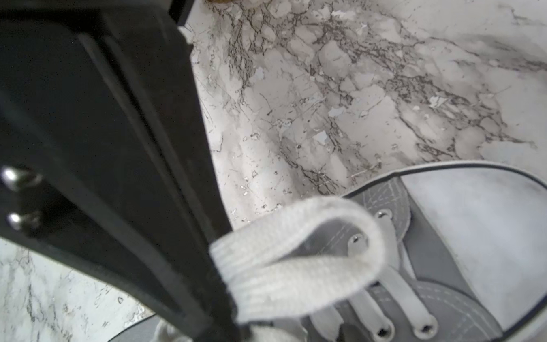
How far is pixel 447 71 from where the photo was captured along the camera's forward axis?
0.20 meters

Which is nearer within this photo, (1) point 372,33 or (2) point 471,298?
(2) point 471,298

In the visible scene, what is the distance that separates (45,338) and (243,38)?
0.29m

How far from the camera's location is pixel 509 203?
11.2 centimetres

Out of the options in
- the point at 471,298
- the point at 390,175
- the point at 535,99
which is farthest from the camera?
the point at 535,99

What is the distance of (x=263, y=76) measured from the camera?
0.25 m

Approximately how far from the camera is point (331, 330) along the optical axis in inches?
4.00

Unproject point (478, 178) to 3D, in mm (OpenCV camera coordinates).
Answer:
(92, 3, 123)

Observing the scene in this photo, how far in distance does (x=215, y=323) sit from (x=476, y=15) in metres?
0.27

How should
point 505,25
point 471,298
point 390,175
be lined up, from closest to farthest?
point 471,298, point 390,175, point 505,25

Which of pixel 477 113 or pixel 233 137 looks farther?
pixel 233 137

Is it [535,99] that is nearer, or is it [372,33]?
[535,99]

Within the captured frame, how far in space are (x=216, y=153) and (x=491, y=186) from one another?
17.7 centimetres

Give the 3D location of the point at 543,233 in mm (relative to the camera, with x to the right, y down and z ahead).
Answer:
(105, 23, 105)

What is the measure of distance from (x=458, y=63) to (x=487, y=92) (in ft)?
0.10

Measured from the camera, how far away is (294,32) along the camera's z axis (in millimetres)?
260

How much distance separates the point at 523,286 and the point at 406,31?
19.1cm

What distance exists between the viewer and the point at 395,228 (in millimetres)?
120

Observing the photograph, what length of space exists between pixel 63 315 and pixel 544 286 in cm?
28.1

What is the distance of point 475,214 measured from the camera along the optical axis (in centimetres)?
11.3

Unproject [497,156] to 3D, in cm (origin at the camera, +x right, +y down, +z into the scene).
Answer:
(13.3, -0.7, 16.4)

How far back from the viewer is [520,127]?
168mm

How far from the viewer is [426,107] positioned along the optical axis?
19.1 centimetres
